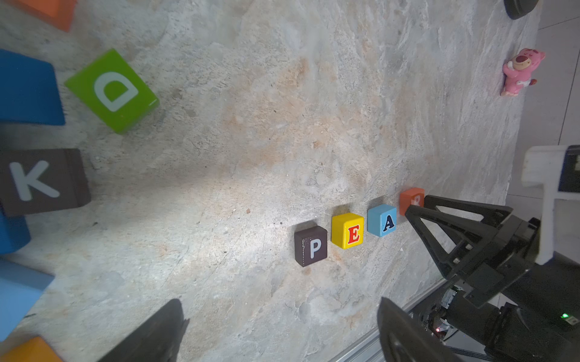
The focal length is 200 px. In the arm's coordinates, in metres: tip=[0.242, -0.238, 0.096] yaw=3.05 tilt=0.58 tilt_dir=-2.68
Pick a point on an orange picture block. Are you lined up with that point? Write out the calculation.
Orange picture block: pixel (414, 196)
Where the gripper would land: (231, 238)
Error right in the picture: about 0.233 m
Error up in the picture: about 0.012 m
Picture right, in the arm's axes = (cos(yaw), sin(yaw)) = (cos(3.05), sin(3.05)) = (-0.996, 0.091)
Picture up, in the arm's axes = (-sin(yaw), cos(yaw)) = (-0.091, -0.996)
Move = error right * picture right + error up * picture up = 0.233 * (-0.996, 0.091) + 0.012 * (-0.091, -0.996) = (-0.233, 0.009) m
Goal = tip + move = (0.242, -0.238) + (-0.233, 0.009) = (0.009, -0.229) m
Length of the move = sqrt((-0.233)^2 + 0.009^2) = 0.233 m
Lined up (within 0.02 m)? 0.233 >= 0.02, so no
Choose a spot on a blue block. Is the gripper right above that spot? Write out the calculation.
Blue block: pixel (381, 215)
Where the gripper would land: (231, 238)
Error right in the picture: about 0.166 m
Error up in the picture: about -0.002 m
Picture right, in the arm's axes = (cos(yaw), sin(yaw)) = (cos(3.05), sin(3.05)) = (-0.996, 0.091)
Picture up, in the arm's axes = (-sin(yaw), cos(yaw)) = (-0.091, -0.996)
Move = error right * picture right + error up * picture up = 0.166 * (-0.996, 0.091) + (-0.002) * (-0.091, -0.996) = (-0.165, 0.017) m
Goal = tip + move = (0.242, -0.238) + (-0.165, 0.017) = (0.077, -0.221) m
Length of the move = sqrt((-0.165)^2 + 0.017^2) = 0.166 m
Lined up (within 0.02 m)? 0.166 >= 0.02, so no
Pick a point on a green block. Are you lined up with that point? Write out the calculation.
Green block: pixel (107, 84)
Where the gripper would land: (231, 238)
Error right in the picture: about -0.065 m
Error up in the picture: about 0.098 m
Picture right, in the arm's axes = (cos(yaw), sin(yaw)) = (cos(3.05), sin(3.05)) = (-0.996, 0.091)
Picture up, in the arm's axes = (-sin(yaw), cos(yaw)) = (-0.091, -0.996)
Move = error right * picture right + error up * picture up = -0.065 * (-0.996, 0.091) + 0.098 * (-0.091, -0.996) = (0.056, -0.104) m
Goal = tip + move = (0.242, -0.238) + (0.056, -0.104) = (0.298, -0.342) m
Length of the move = sqrt(0.056^2 + (-0.104)^2) = 0.118 m
Lined up (within 0.02 m)? 0.118 >= 0.02, so no
